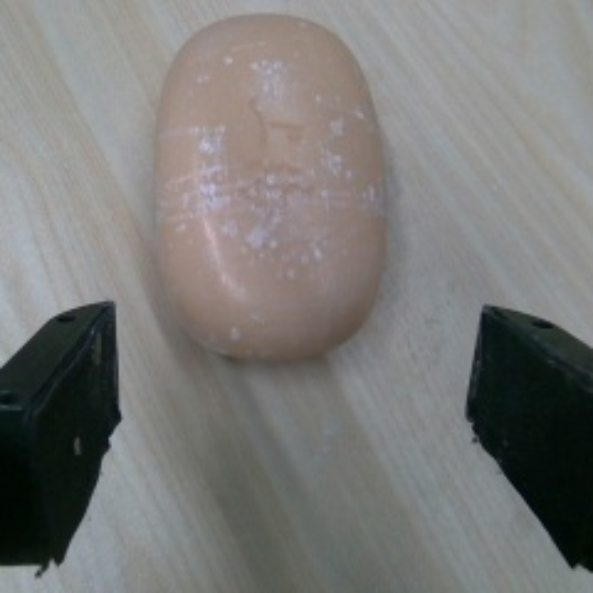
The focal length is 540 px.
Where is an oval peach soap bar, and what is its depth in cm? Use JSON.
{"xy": [270, 186], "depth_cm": 12.5}
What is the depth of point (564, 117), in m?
0.160
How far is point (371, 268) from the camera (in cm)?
12.8
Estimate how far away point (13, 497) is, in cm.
6.6
